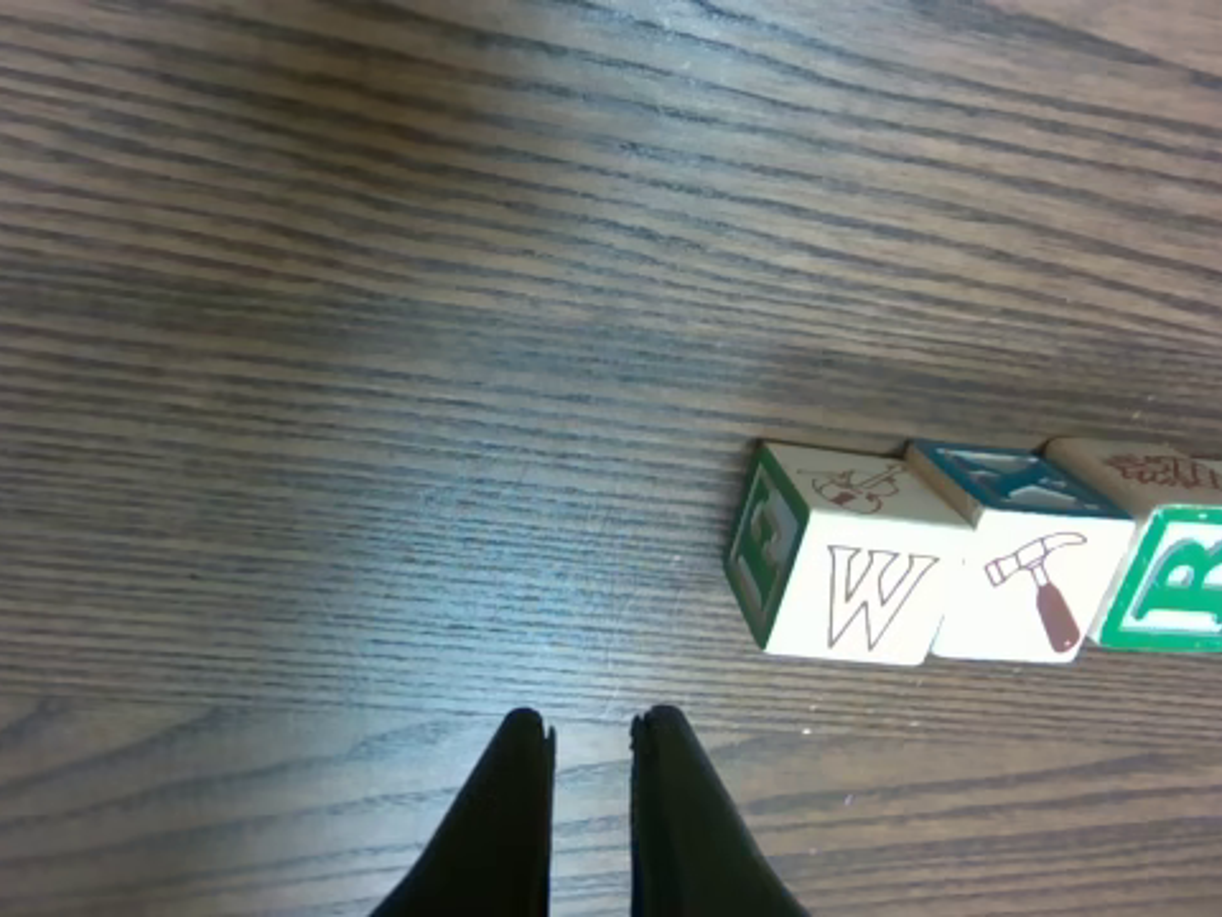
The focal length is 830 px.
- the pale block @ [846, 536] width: 4.1 cm.
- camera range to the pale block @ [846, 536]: 13.5 cm.
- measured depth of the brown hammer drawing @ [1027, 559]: 14.1 cm.
